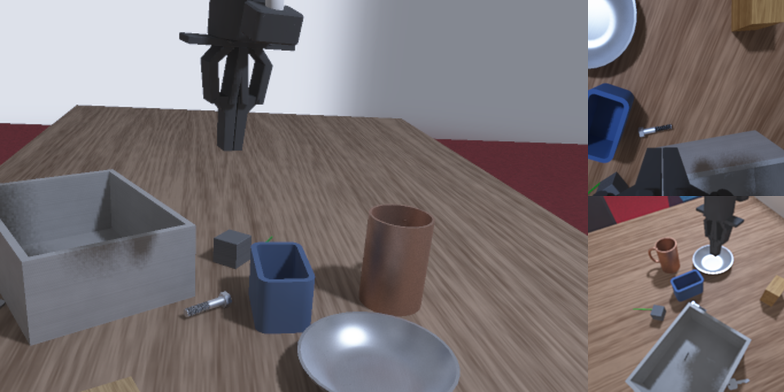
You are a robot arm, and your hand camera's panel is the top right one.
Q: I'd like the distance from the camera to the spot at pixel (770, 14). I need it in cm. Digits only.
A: 24.0
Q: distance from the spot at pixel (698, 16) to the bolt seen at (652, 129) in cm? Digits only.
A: 19.0
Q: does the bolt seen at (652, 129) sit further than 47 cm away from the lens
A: Nope
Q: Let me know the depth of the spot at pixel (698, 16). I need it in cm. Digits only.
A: 28.4
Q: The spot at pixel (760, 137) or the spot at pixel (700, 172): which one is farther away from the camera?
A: spot at pixel (760, 137)
